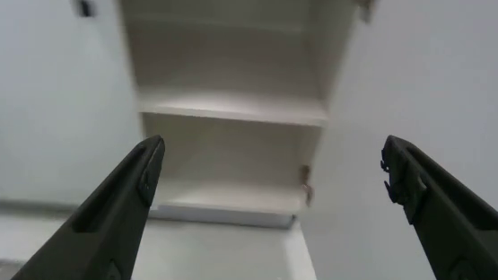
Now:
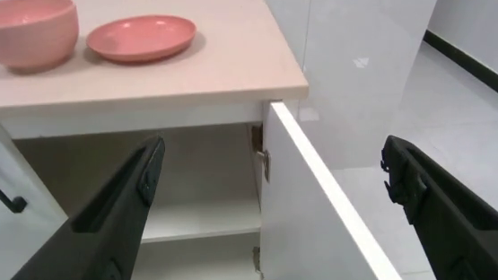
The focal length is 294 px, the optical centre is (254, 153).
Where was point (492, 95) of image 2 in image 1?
out of view
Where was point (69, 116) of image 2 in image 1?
out of view
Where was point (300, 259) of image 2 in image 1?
[418, 69]
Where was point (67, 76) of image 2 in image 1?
out of view
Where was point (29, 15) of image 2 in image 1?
out of view
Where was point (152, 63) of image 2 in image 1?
out of view
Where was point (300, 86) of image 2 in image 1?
out of view
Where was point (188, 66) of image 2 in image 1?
out of view
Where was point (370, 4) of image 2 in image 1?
out of view
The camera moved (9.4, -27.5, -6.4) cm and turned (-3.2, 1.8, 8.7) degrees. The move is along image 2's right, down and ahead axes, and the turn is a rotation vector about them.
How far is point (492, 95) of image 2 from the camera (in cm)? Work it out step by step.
Match in image 1: out of view, so can't triangulate
Estimated depth ~ 163.9 cm
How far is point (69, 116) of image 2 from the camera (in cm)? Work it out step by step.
Match in image 1: out of view, so can't triangulate
Estimated depth ~ 34.9 cm
